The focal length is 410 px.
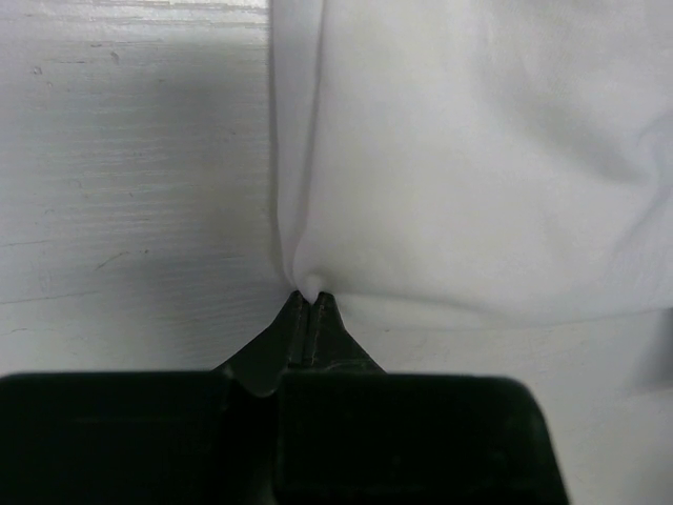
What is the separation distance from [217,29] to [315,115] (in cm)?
3.4

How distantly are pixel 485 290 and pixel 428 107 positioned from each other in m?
0.07

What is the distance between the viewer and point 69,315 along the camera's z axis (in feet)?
0.42

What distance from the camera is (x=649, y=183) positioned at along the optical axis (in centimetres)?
16.9

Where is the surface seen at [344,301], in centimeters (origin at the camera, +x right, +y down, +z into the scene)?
(0.6, 1.7, 15.2)

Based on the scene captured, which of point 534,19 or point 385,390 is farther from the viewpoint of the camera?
point 534,19

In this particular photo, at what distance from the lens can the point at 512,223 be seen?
16.0 centimetres

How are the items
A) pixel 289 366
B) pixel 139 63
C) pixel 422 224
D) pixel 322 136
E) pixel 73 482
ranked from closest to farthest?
pixel 73 482 < pixel 289 366 < pixel 139 63 < pixel 322 136 < pixel 422 224

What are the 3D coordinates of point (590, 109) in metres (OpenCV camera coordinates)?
(0.093, -0.052, 0.145)

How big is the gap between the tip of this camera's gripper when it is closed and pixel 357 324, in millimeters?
21

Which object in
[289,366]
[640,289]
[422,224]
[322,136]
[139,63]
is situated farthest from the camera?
[640,289]

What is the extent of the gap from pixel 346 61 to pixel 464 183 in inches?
2.36

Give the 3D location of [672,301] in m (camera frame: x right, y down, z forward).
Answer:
(0.171, 0.022, 0.202)

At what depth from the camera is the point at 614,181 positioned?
0.538ft

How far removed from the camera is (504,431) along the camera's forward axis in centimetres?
3.1

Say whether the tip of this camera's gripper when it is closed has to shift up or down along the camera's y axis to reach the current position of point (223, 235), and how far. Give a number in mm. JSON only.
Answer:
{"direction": "up", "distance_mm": 23}

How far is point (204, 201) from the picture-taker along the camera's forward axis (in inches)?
4.89

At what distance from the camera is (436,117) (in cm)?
13.3

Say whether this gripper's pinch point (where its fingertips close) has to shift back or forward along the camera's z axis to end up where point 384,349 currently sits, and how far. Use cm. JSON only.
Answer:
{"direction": "forward", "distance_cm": 2.0}

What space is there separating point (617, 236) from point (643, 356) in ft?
0.30

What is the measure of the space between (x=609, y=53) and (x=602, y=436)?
0.22 meters

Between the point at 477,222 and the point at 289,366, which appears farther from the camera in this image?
the point at 477,222

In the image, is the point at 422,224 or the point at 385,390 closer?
the point at 385,390

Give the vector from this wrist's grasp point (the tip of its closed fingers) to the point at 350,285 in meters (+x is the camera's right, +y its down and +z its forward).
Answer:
(0.013, -0.006, -0.001)

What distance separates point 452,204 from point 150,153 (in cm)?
10.1

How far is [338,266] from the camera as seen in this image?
0.473ft

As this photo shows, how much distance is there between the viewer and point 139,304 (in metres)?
0.13
